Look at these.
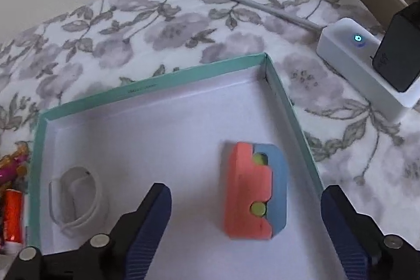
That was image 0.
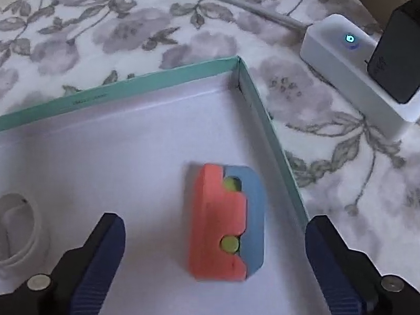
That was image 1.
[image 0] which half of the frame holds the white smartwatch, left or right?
Left
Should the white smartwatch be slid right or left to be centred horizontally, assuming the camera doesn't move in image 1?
Right
